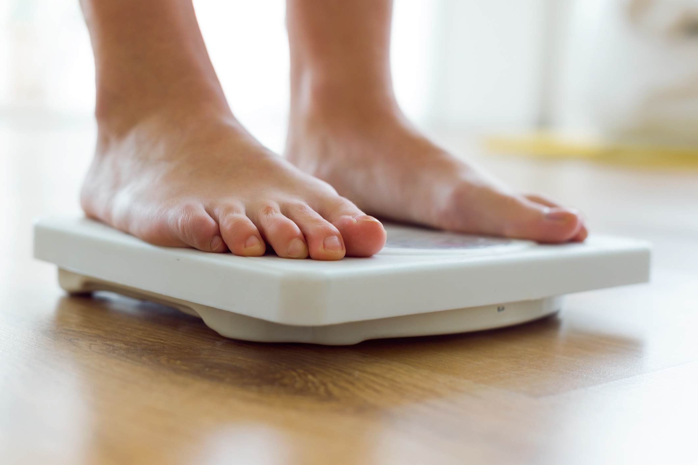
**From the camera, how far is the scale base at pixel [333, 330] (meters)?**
About 0.638m

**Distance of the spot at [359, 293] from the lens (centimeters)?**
About 61.1cm

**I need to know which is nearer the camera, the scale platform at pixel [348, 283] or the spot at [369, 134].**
The scale platform at pixel [348, 283]

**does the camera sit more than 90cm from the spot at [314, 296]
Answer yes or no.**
No

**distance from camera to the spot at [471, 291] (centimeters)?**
About 65.5cm

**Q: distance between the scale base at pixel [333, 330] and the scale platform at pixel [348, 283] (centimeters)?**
About 4.1cm

